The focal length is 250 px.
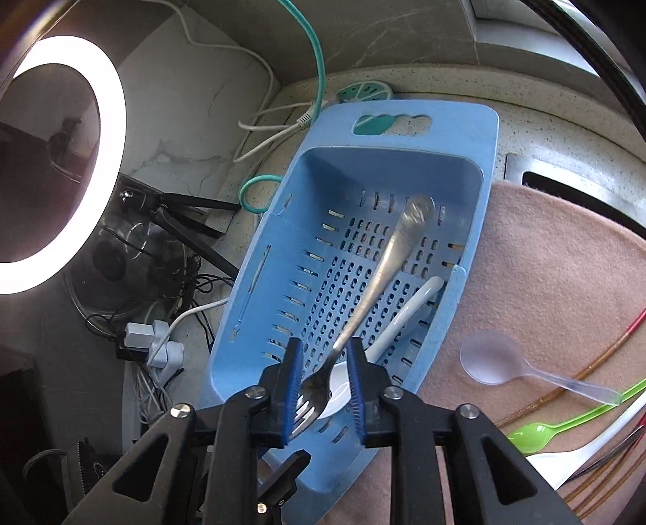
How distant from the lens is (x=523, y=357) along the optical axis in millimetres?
126

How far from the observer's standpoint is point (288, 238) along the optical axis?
0.247 m

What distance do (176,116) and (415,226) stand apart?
37.4cm

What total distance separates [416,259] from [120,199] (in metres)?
0.330

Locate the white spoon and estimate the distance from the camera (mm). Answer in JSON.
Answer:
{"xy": [404, 319], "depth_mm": 191}

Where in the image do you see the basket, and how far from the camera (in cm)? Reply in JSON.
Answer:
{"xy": [404, 117], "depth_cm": 17.0}

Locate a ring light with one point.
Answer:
[113,105]

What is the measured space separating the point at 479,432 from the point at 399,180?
0.202 meters

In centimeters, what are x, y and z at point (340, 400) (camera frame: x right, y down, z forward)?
(1.4, 10.3, 19.7)

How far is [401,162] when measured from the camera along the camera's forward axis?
177 mm

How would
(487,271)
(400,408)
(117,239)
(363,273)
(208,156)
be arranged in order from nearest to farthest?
(400,408), (487,271), (363,273), (208,156), (117,239)

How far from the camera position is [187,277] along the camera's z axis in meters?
0.420

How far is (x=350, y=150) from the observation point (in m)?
0.194

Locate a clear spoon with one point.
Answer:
(489, 358)

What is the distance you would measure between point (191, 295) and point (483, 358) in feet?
1.450

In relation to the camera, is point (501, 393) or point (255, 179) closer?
point (501, 393)

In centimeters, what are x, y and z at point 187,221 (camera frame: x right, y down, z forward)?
(-20.3, -8.9, 32.3)

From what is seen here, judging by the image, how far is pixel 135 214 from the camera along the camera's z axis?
9.08 inches

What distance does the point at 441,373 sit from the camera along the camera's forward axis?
0.157 metres

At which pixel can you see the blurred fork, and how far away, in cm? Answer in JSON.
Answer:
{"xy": [398, 246], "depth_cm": 12.6}

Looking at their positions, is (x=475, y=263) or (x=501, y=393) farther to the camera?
(x=475, y=263)

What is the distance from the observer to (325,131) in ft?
0.700
